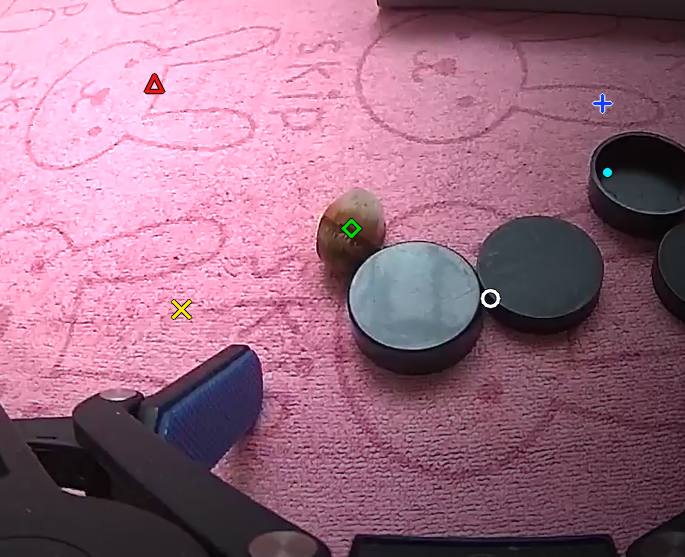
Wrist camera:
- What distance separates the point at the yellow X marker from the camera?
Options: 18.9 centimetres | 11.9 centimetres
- 18.9 centimetres
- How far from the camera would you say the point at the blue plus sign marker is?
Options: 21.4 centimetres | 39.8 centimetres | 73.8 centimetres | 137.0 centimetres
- 21.4 centimetres
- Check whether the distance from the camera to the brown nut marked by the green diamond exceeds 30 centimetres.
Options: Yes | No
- No
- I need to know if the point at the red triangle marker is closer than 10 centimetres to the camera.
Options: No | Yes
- No
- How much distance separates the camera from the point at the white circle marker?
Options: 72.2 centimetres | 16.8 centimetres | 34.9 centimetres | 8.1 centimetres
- 16.8 centimetres
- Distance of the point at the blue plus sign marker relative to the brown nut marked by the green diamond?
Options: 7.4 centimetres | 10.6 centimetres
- 10.6 centimetres
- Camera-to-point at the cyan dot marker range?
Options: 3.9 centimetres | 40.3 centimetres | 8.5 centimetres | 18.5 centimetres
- 18.5 centimetres
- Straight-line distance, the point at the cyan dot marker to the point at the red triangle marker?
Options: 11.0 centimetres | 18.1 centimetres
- 18.1 centimetres
